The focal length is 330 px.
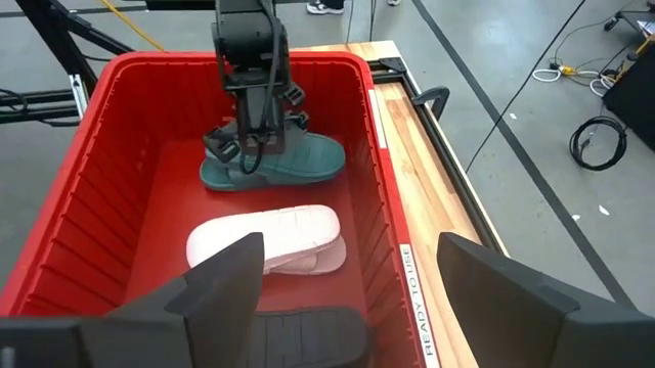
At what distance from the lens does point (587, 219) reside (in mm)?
1645

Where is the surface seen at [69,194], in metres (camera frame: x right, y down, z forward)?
(-0.318, 0.012, 0.406)

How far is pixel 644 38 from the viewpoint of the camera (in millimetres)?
2539

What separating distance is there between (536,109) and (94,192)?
240.1cm

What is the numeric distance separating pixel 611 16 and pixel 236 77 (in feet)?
11.928

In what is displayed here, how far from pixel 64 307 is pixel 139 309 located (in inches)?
17.70

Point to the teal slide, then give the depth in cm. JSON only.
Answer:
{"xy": [298, 157], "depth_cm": 62.1}

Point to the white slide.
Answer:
[271,240]

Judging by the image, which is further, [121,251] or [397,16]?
[397,16]

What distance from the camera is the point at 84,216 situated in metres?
0.430

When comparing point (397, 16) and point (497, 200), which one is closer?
point (497, 200)

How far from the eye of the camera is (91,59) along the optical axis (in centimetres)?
71.0

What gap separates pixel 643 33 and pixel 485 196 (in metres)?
1.880

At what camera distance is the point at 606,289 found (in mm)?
1440

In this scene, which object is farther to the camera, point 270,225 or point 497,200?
point 497,200

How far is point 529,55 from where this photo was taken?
2.425m

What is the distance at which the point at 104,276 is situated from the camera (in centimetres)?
46.8

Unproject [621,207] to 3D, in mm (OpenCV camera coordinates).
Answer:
(1540, 115, 1691)

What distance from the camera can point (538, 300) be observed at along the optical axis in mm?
64
